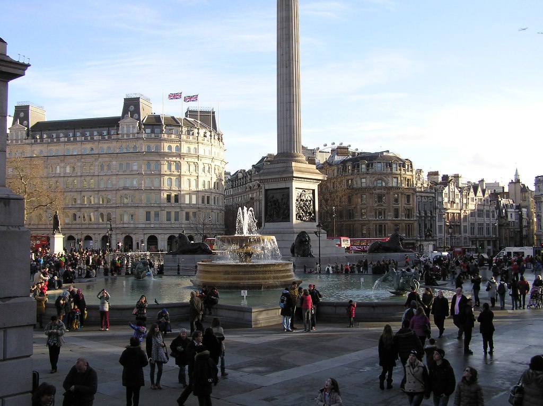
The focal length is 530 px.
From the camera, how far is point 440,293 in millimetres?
14945

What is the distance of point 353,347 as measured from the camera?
13539mm

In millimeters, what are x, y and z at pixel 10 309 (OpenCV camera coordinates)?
(-3641, 1490, 7422)

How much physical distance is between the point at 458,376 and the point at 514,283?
12.4 meters

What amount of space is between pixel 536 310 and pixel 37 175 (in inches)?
2458

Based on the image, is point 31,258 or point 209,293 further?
point 31,258

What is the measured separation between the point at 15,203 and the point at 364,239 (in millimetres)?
71863

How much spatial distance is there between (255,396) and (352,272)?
29.2 m

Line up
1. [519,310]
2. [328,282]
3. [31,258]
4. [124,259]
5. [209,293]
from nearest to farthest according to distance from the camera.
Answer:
[209,293] < [519,310] < [328,282] < [31,258] < [124,259]

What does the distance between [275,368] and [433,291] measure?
15074 millimetres

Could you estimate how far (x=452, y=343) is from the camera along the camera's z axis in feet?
46.3

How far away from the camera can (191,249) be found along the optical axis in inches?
1695

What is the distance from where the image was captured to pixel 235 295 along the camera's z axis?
23.1 metres

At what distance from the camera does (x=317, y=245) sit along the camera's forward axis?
4259 cm

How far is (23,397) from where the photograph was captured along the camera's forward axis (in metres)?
7.42

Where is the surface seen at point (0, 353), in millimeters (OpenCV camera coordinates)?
(-3700, 2062, 7277)

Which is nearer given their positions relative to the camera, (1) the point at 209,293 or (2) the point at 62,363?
(2) the point at 62,363

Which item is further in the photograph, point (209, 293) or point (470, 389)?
point (209, 293)

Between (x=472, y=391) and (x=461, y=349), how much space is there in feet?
22.0

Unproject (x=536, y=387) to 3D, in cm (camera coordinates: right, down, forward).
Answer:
(345, 240, 693)

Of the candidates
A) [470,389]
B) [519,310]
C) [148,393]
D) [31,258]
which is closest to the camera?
[470,389]

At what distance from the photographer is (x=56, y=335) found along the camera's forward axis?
11.2 meters

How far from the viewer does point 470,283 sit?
3272 cm
